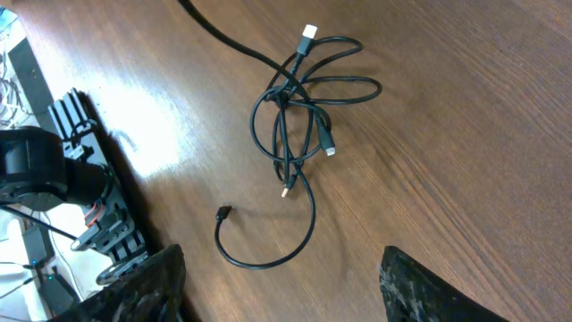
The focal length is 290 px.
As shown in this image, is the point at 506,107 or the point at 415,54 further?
the point at 415,54

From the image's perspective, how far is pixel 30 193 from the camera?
31.1 centimetres

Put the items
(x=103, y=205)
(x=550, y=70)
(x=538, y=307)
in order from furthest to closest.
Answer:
(x=103, y=205) > (x=550, y=70) > (x=538, y=307)

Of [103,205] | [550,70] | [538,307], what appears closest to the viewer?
[538,307]

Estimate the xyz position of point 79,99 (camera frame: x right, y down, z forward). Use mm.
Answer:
(-355, -105, 502)

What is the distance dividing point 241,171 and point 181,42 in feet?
0.861

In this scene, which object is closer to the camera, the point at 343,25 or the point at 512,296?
the point at 512,296

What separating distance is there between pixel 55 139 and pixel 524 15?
0.614 meters

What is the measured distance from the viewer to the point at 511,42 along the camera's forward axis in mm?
370

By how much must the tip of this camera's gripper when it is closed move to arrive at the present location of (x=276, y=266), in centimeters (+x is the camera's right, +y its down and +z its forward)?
(-0.9, 10.3, 28.1)

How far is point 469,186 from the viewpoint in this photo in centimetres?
34.3

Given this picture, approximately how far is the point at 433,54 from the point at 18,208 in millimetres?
652

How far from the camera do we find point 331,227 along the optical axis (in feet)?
1.217

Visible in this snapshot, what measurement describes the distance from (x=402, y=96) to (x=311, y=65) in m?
0.137

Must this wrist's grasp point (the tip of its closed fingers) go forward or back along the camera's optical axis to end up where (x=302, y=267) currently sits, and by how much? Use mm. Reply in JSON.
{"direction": "forward", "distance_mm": 273}

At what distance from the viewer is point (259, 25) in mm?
470

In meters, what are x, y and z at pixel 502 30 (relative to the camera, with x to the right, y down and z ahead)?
(0.287, -0.168, 0.376)

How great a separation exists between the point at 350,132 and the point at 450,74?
5.88 inches

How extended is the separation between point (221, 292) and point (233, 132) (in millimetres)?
223

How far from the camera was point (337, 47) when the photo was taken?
428mm

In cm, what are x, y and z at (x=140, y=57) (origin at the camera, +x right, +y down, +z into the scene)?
(-25.6, -18.3, 51.6)

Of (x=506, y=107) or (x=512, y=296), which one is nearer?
(x=512, y=296)

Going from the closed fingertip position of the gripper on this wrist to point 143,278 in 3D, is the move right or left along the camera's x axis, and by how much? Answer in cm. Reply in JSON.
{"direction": "left", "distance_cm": 3.4}

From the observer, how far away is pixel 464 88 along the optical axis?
37.1 cm

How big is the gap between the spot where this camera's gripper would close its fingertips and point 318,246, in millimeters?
288

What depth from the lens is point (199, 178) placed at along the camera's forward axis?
0.432 meters

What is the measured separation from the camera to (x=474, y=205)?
337 millimetres
